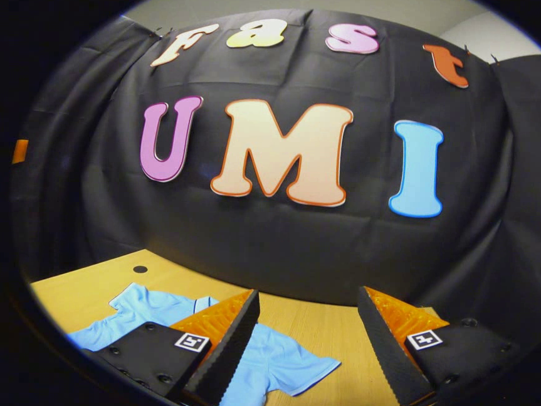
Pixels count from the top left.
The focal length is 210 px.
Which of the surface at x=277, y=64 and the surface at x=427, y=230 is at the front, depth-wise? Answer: surface at x=427, y=230
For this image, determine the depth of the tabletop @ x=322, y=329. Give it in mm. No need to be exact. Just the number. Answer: 382
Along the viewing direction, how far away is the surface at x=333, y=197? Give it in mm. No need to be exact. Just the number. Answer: 465
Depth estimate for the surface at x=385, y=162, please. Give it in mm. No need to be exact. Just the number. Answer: 432
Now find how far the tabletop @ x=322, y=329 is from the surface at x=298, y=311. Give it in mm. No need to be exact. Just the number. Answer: 92
